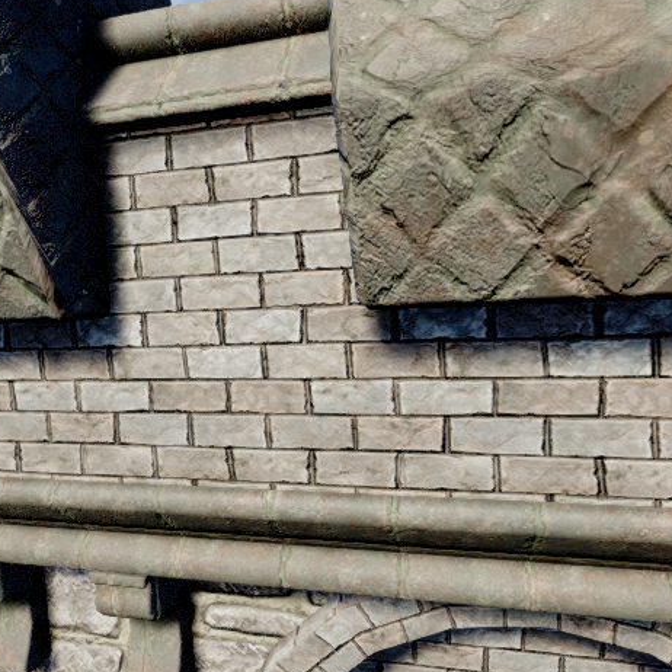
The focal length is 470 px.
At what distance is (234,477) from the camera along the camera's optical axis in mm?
2071

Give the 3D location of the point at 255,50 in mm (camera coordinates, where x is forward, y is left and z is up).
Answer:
(1918, 331, 1183)

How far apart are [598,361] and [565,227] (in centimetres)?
61

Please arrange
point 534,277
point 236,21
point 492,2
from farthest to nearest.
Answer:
point 236,21 → point 534,277 → point 492,2

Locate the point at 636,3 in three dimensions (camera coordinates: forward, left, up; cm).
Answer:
(110, -73, 81)

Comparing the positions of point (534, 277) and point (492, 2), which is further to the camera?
point (534, 277)

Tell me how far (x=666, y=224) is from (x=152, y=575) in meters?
2.57

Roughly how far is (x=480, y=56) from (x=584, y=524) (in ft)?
5.23

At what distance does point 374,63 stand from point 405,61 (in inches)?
3.3

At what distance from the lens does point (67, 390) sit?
2234mm

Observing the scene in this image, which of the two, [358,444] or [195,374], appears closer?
[358,444]

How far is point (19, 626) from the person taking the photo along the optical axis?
2916mm

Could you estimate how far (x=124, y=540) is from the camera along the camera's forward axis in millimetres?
2383

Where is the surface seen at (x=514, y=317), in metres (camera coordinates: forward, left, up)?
(1.73, -0.67, 0.07)

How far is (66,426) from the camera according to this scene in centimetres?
226

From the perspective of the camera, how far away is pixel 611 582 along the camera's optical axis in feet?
6.02

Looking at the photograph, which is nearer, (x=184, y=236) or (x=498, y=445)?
(x=498, y=445)

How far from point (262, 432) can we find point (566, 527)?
124 cm

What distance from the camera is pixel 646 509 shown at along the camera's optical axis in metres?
1.66

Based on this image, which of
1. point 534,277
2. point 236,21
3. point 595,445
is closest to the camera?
point 534,277

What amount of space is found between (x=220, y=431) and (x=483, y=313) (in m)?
1.22

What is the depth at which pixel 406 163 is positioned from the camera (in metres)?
1.35

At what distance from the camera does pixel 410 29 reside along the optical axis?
1228 mm
